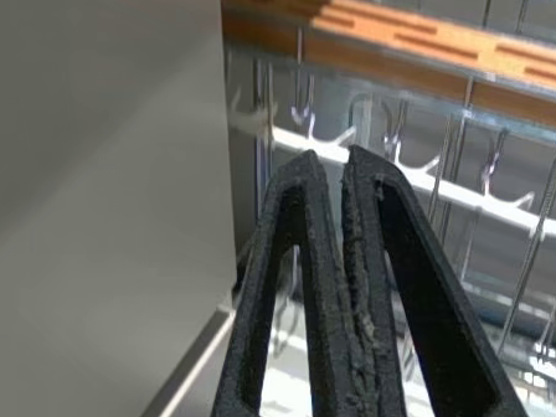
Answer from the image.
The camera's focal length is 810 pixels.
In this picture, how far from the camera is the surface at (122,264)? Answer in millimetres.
Approximately 418 millimetres

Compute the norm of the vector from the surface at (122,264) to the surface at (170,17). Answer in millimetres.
Approximately 128 millimetres

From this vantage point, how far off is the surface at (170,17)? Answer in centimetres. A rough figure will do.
Approximately 39 centimetres

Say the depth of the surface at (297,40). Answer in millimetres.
Approximately 586 millimetres

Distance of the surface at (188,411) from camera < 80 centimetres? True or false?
True

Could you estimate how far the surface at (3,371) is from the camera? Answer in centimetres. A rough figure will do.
Approximately 35 centimetres

